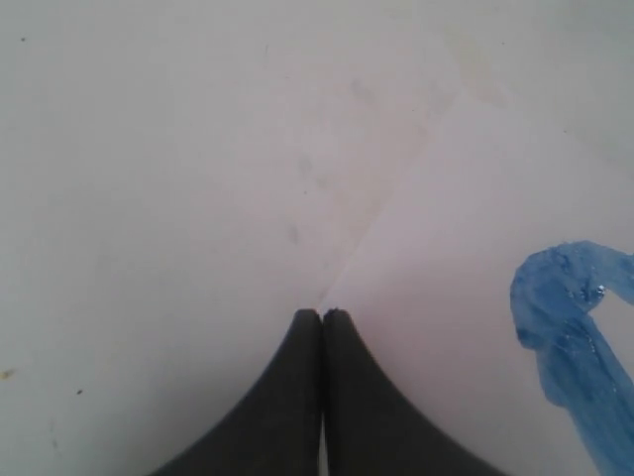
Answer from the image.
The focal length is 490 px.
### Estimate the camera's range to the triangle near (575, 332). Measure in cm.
18.0 centimeters from the camera.

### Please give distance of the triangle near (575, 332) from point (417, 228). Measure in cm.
Straight line: 6.9 centimeters.

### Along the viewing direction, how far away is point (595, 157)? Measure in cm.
Maybe 24.2 centimeters.

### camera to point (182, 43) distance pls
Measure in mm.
187 millimeters or so.

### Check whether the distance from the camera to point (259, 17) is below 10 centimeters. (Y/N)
N

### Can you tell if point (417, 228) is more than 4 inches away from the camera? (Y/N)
Y

